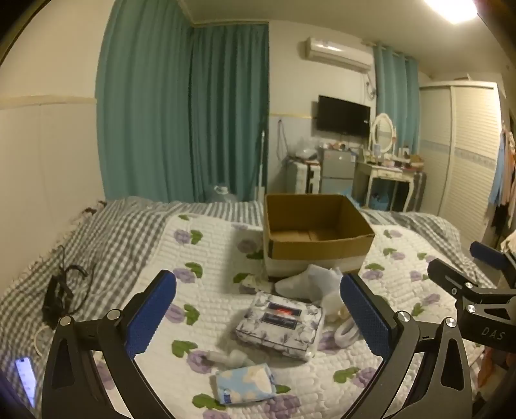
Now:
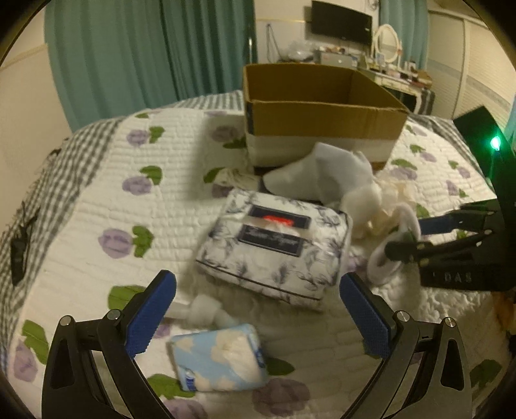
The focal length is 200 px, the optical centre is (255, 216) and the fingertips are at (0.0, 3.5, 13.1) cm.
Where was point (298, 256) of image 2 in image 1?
[294, 329]
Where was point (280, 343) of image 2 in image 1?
[282, 377]
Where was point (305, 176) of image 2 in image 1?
[301, 285]
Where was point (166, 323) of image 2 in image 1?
[209, 365]
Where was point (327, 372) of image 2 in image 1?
[310, 391]
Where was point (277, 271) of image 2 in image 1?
[282, 336]
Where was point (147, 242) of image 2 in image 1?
[195, 316]
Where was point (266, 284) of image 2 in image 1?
[276, 343]
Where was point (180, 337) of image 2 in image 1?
[222, 372]
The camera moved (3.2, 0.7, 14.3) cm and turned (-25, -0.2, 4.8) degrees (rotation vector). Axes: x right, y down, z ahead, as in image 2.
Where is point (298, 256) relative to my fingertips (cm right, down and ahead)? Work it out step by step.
Match in image 1: (294, 329)
Lens distortion: too large to triangulate
Depth ~ 14.1 cm
Right of the camera = (x - centre x) * depth / focal length = (298 - 255) * 14.1 / 200 = 3.0 cm
Down from the camera = (y - centre y) * depth / focal length = (256 - 216) * 14.1 / 200 = 2.8 cm
Offset = (right, down, depth) - fingertips = (3.0, 2.8, 14.1) - (0.0, 3.5, 13.1) = (3.0, -0.7, 1.0) cm
Between the fingers? maybe
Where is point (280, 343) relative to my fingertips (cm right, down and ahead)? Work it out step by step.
Match in image 1: (282, 377)
Lens distortion: too large to triangulate
Depth ~ 14.0 cm
Right of the camera ~ 2.0 cm
Down from the camera ~ 10.6 cm
Offset = (right, down, depth) - fingertips = (2.0, 10.6, 14.0) - (0.0, 3.5, 13.1) = (2.0, 7.1, 0.9) cm
Between the fingers? no
